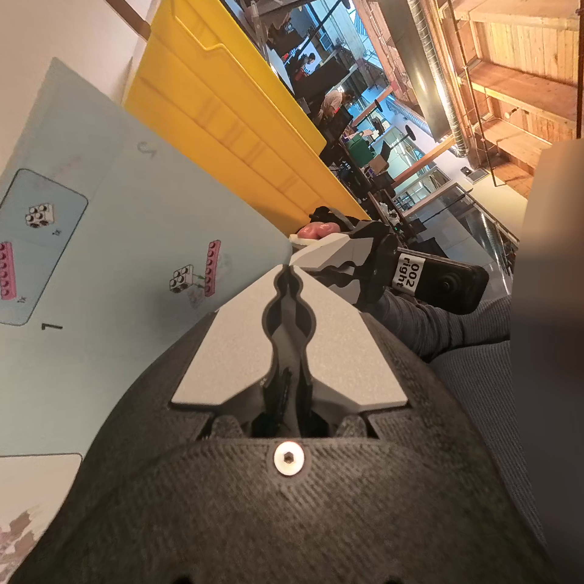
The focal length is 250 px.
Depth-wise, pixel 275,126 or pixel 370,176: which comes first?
Pixel 275,126
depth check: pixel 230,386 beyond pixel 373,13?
No
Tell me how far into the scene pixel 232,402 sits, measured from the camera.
2.5 in
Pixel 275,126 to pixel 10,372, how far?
8.3 in
